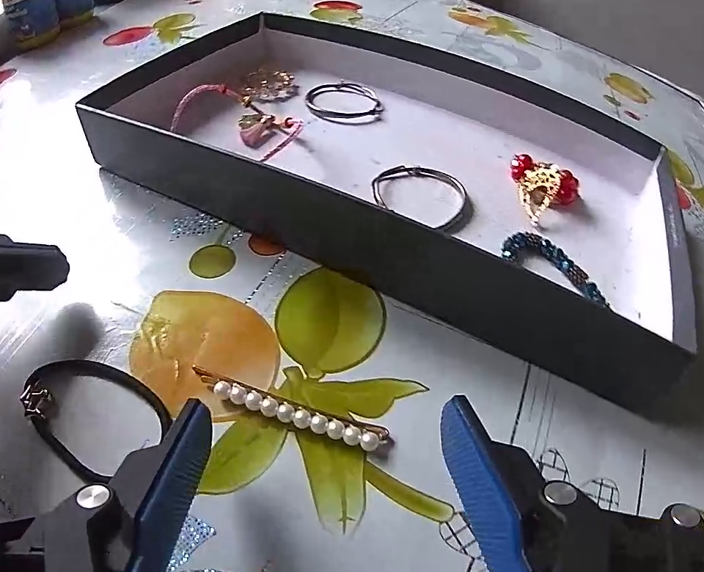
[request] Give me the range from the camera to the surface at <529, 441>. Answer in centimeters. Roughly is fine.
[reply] The depth is 14 centimeters.
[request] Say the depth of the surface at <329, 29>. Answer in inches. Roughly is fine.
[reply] Looks like 11 inches.
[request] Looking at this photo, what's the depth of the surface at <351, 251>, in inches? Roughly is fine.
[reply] 7 inches.
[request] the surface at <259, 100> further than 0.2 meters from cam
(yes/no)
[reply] yes
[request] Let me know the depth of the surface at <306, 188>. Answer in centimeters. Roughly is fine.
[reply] Depth: 16 centimeters.
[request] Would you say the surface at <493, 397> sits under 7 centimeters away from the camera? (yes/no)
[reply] no
